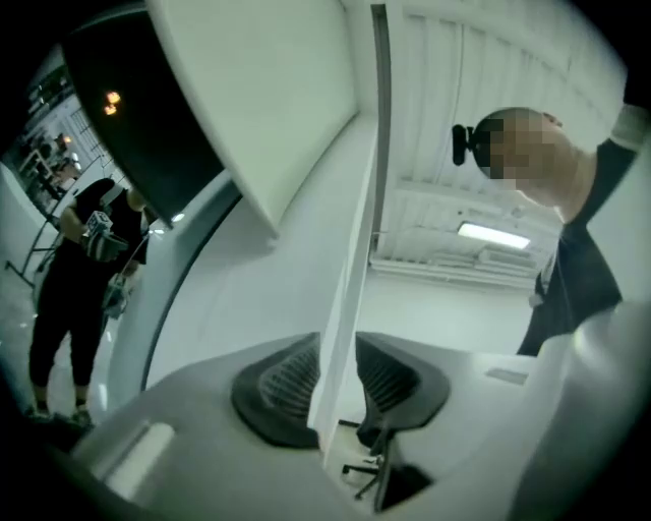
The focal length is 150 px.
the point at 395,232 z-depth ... 83 in
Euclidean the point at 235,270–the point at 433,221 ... 85 in
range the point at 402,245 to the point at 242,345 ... 98 in
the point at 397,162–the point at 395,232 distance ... 45 in
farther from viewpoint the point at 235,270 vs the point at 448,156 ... the point at 448,156
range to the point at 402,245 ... 91 in
